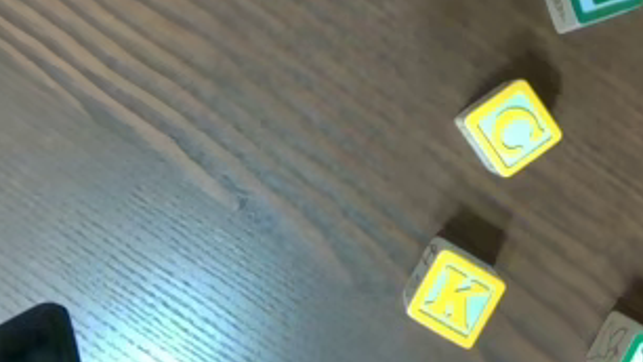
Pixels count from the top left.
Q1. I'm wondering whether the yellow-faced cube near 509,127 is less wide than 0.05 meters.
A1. Yep.

